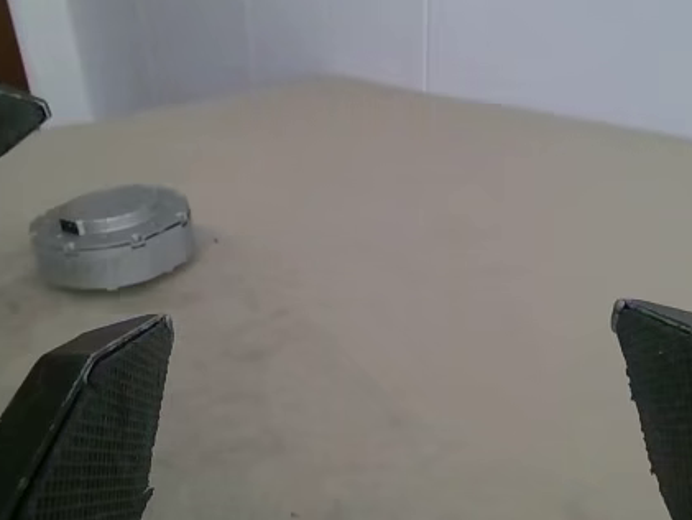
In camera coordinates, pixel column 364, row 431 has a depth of 238 millimetres.
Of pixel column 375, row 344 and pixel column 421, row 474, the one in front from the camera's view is pixel column 421, row 474.
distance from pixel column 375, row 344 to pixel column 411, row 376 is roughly 29 millimetres
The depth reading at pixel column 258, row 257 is 378 millimetres.
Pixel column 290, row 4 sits 928 millimetres from the camera.
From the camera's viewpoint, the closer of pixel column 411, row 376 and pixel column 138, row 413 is pixel column 138, row 413.
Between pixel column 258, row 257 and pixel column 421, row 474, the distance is 193 millimetres.
